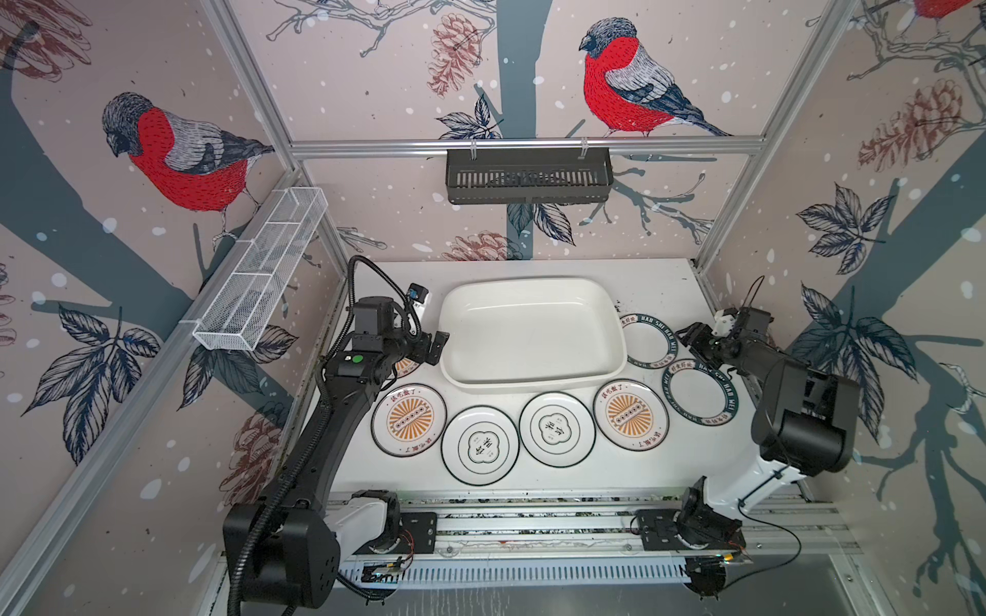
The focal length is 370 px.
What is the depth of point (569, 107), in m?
0.905
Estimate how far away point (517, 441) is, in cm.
85.4
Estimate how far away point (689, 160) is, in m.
0.998
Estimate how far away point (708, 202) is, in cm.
109.7
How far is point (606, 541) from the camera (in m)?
0.740
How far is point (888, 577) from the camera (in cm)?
69.6
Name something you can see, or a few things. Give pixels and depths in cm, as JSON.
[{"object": "black hanging wire basket", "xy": [473, 176], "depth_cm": 95.4}, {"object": "aluminium front rail", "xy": [570, 526], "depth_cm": 76.5}]
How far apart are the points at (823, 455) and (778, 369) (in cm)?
11.5
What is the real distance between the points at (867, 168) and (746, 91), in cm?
33.1
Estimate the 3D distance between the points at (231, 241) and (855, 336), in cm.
124.8
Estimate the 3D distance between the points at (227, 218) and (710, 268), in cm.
134.9
